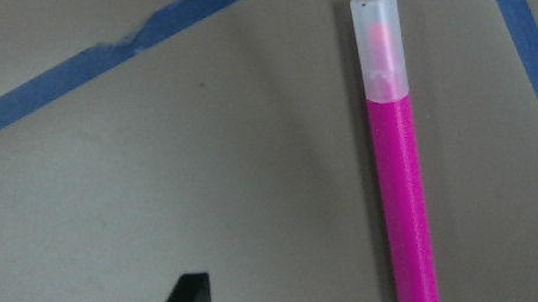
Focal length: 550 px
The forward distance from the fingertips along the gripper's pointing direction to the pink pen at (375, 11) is 32 mm.
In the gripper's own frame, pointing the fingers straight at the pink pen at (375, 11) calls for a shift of 2 mm to the right and 78 mm up.
